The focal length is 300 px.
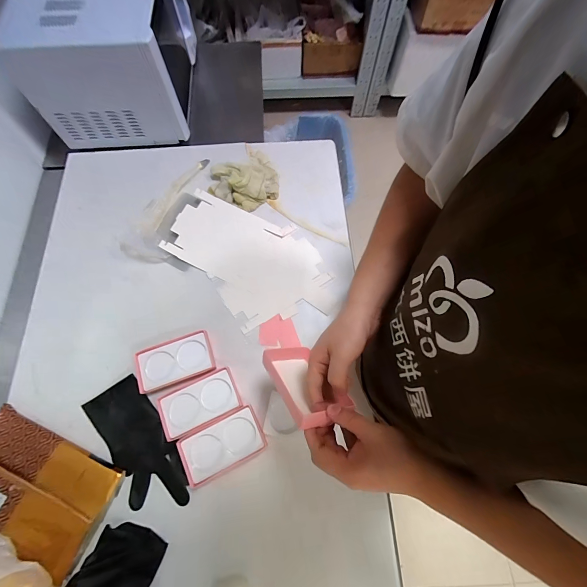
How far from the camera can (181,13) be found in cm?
82.3

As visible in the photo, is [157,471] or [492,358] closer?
[492,358]

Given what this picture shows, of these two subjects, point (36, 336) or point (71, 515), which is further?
point (36, 336)

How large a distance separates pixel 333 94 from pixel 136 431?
1.868 metres

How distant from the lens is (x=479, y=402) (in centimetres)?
23.8

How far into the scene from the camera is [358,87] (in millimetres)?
1638

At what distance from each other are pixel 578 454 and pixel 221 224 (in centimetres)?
68.1

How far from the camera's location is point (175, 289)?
672 mm

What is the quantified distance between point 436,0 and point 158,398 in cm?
173.9

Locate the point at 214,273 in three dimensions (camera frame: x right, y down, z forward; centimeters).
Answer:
(-18.0, -4.5, 67.0)

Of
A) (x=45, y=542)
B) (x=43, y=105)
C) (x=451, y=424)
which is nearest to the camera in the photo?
(x=451, y=424)

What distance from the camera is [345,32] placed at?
1.486m

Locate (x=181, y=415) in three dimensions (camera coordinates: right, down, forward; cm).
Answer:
(-21.0, 22.8, 55.1)

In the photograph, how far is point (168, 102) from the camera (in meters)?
0.717

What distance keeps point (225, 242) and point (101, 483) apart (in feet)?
1.687

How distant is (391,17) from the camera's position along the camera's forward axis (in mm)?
1315

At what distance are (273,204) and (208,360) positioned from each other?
15.82 inches

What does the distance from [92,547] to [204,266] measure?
0.534 meters

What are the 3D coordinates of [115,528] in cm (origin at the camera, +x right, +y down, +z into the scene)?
(-30.3, 39.9, 50.1)

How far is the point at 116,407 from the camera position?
1.863ft

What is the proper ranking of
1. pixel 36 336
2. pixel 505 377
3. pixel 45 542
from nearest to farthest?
pixel 505 377
pixel 45 542
pixel 36 336

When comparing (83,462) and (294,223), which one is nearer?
(83,462)

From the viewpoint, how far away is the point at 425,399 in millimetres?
297
